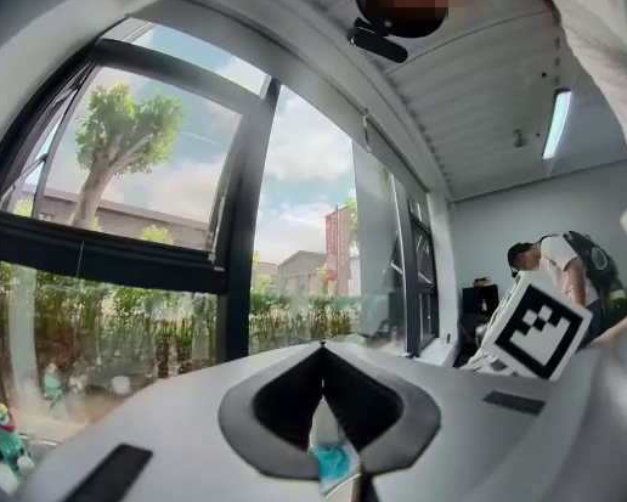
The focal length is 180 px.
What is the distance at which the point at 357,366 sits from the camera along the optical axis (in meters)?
0.08

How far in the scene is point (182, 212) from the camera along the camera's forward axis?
22.27 inches

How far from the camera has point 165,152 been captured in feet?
1.74

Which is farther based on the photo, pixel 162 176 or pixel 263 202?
pixel 263 202

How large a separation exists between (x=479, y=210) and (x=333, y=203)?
316.2cm

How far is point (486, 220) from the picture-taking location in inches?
94.70

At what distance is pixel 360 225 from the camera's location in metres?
1.29

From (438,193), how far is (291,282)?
275.3 cm

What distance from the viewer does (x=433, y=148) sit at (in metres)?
2.03

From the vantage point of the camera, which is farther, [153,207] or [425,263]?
[425,263]

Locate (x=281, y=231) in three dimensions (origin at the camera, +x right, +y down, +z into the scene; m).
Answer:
(-0.145, -0.087, 0.812)

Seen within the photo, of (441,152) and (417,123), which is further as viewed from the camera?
(441,152)

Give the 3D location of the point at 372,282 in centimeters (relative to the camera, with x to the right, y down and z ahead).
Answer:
(45.2, 24.4, 135.6)

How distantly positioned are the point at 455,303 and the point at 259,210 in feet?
8.44

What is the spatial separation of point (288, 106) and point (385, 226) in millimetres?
1253

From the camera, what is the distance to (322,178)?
1.02m

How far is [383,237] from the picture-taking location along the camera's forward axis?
5.138ft

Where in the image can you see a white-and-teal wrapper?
[329,458]
